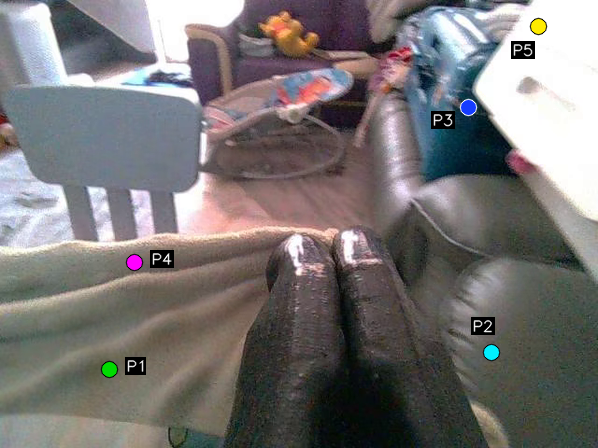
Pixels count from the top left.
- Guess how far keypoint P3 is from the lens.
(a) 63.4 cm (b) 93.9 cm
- (a) 63.4 cm
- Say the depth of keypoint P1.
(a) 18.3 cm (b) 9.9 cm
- (b) 9.9 cm
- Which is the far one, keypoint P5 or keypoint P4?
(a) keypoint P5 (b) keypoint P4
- (a) keypoint P5
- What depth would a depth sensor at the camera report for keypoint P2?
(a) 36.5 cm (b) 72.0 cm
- (a) 36.5 cm
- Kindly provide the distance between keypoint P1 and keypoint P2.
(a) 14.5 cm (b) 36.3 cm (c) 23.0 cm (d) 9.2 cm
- (b) 36.3 cm
